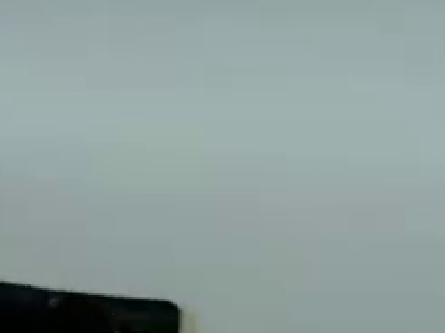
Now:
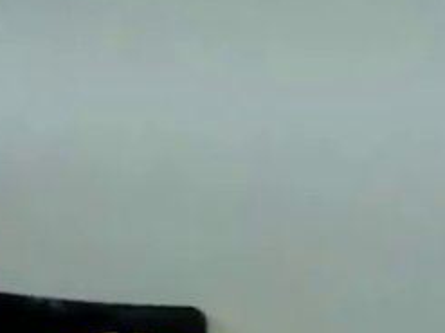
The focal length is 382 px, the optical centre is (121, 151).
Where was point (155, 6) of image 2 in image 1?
[138, 12]
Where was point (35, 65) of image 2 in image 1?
[26, 65]
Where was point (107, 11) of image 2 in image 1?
[94, 17]
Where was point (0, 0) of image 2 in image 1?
out of view
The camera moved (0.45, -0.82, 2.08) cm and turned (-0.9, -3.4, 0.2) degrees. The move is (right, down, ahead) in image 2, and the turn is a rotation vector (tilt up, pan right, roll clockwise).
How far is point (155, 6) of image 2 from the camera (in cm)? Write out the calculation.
Same point in image 1: (138, 12)
Lens distortion: too large to triangulate
Depth ~ 19.1 cm
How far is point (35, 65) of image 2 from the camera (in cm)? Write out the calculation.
Same point in image 1: (26, 65)
Lens distortion: small
Corrected for the turn = (26, 65) rotated by (0.9, 3.4, -0.2) degrees = (49, 60)
Shift in x = 49 - 35 = 14 px
Pixels from centre = 49 - 121 = -72 px
Depth = (focal length * move right - pixels from centre * move ahead) / shift = (382 * 0.45 - (-72) * 2.08) / 14 = (171.9 - (-149.76)) / 14 = 321.66 / 14 = 23.0 cm
